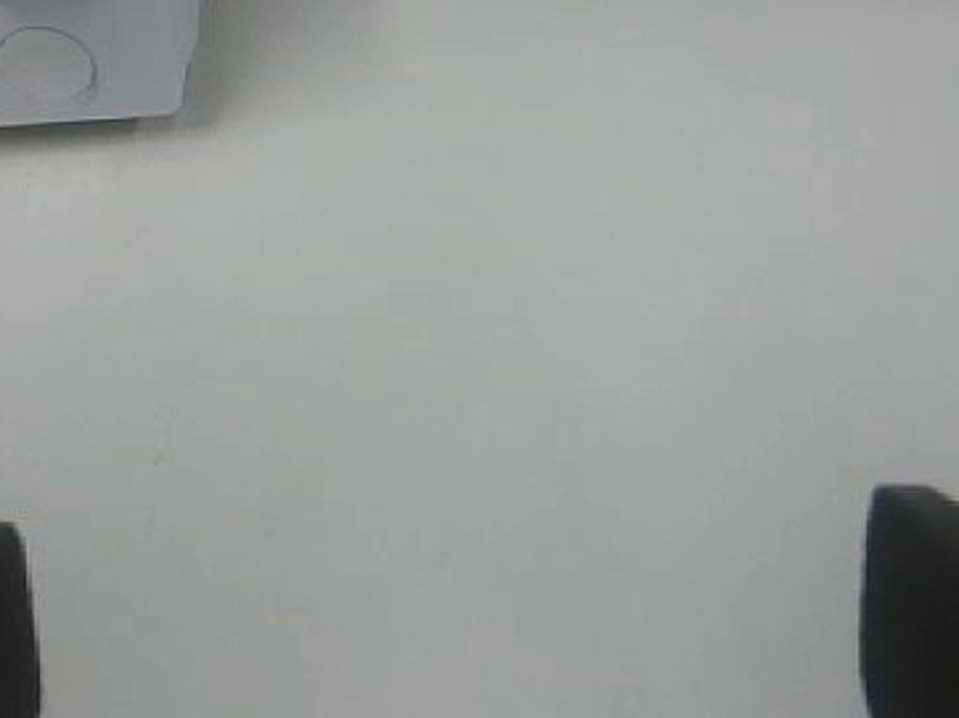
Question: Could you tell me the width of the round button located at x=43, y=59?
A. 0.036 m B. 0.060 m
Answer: A

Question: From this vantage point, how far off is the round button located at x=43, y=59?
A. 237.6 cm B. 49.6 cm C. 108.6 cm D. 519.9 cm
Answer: B

